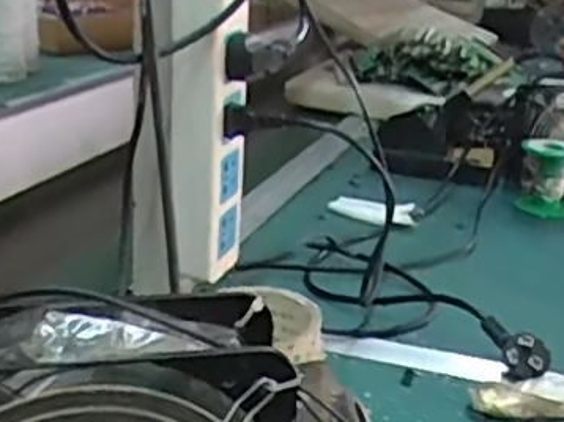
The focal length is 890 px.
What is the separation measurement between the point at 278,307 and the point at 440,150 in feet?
1.859

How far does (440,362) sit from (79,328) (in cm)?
38.2

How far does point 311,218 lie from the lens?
0.916 meters

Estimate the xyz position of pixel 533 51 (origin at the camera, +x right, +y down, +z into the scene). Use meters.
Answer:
(0.684, -0.436, 2.381)

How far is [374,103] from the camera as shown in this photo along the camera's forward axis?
140.1 centimetres

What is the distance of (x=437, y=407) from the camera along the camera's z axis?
0.565 meters

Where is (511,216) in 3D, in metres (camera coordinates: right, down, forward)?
(0.244, 0.006, 0.933)

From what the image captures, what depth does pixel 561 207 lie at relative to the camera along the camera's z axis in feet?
3.188

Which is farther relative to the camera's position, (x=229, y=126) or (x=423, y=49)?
(x=423, y=49)

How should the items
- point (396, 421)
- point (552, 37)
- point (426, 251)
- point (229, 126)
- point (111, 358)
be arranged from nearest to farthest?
point (111, 358) → point (396, 421) → point (229, 126) → point (426, 251) → point (552, 37)

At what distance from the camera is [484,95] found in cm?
114.4

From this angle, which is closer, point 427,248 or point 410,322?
point 410,322

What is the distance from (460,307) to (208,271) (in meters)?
0.183

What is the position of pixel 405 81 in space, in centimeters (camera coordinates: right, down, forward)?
(20.1, -21.1, 143.4)

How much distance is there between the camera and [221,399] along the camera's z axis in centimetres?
32.2

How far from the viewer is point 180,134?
0.600 meters

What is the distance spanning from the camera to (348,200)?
948 mm

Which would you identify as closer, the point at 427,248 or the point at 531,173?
the point at 427,248

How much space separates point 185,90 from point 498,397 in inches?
11.19

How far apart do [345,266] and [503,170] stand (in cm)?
36.5

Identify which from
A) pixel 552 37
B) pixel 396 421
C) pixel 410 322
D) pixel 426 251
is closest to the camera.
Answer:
pixel 396 421

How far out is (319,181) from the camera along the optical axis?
1.004 meters

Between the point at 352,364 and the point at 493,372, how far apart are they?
0.100 m
